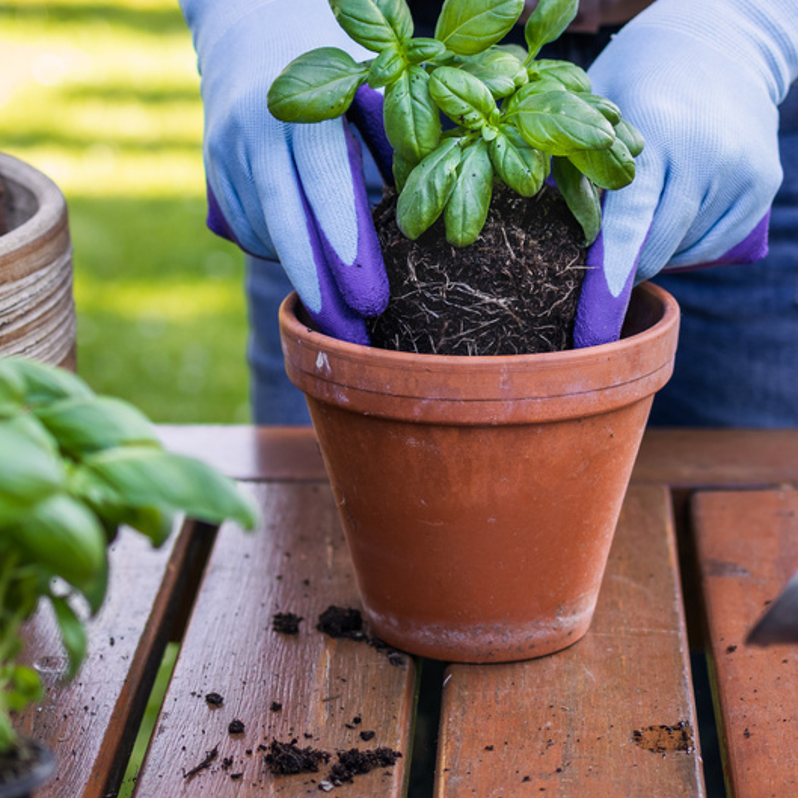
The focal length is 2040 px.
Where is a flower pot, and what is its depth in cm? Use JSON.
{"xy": [480, 480], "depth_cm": 73.3}
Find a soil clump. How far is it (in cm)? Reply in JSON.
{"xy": [484, 282], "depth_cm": 76.3}
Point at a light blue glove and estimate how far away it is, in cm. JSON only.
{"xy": [254, 147], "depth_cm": 82.2}
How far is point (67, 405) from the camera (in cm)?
57.8
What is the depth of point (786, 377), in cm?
108.7
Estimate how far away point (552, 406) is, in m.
0.717
